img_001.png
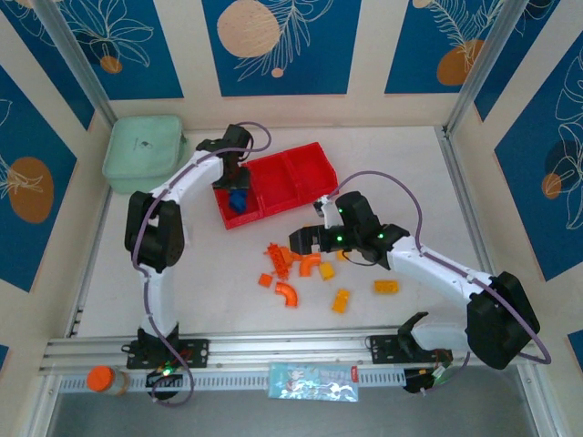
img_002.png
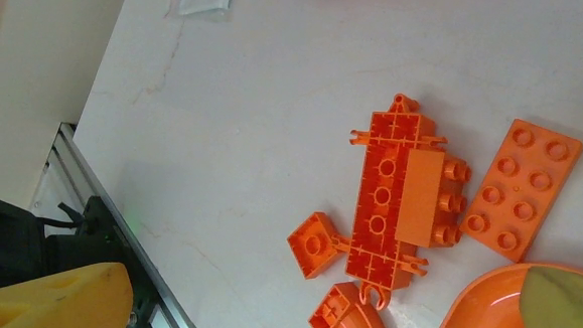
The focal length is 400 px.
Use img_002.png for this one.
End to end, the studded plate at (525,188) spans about 6.2cm.
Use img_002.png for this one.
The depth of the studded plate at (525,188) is 18.7cm.
